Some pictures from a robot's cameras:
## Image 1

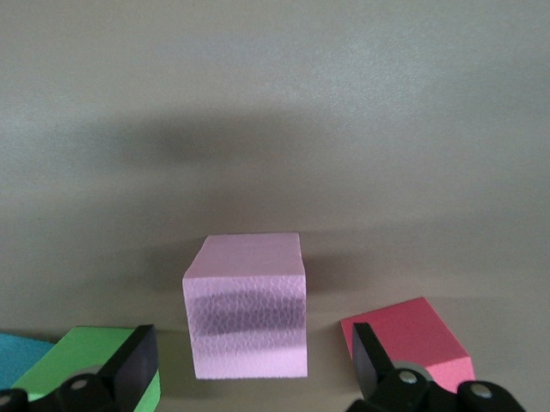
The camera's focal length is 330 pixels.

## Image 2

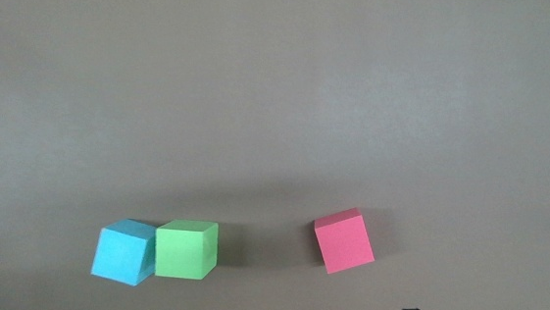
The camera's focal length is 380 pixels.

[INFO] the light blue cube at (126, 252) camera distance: 46.8 centimeters.
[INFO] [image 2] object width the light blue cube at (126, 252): 6.9 centimeters.
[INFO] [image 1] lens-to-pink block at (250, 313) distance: 16.2 centimeters.
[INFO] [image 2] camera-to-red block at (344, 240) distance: 46.3 centimeters.
